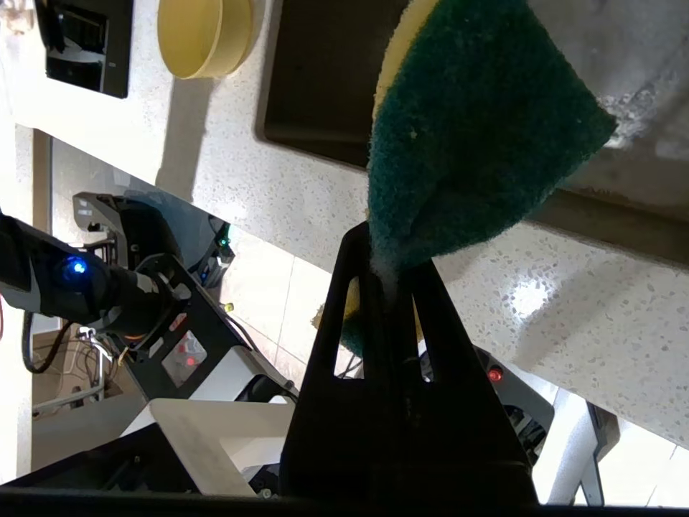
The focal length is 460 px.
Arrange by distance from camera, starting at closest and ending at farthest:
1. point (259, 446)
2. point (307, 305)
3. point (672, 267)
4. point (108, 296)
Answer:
point (672, 267) → point (259, 446) → point (108, 296) → point (307, 305)

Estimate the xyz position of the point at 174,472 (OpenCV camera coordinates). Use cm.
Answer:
(-10.8, 13.4, 28.6)

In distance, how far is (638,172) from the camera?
449 mm

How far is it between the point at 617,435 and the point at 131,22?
1.208m

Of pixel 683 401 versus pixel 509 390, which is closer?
pixel 683 401

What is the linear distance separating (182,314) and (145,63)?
337 millimetres

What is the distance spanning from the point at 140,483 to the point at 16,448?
126.3 cm

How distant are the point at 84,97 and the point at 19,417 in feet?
3.074

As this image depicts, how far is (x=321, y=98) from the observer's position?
0.561 metres

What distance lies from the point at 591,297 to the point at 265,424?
0.990 feet

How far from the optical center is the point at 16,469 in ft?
4.049

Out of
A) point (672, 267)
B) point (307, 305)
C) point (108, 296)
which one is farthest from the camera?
point (307, 305)

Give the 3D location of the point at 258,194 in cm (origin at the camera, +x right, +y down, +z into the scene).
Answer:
(-9.3, -6.7, 48.6)

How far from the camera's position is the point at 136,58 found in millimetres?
621

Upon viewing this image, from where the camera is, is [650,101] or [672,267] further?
[650,101]

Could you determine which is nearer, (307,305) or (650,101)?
(650,101)

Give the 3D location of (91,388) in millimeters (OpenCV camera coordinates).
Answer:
(-1482, 758, 2645)

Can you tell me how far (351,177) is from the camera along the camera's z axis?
1.326ft

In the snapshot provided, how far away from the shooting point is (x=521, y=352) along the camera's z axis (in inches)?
13.00

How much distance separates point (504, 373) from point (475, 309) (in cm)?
69.1

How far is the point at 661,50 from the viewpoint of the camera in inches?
17.10

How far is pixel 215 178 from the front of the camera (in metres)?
0.526

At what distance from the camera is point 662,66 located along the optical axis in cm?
43.4
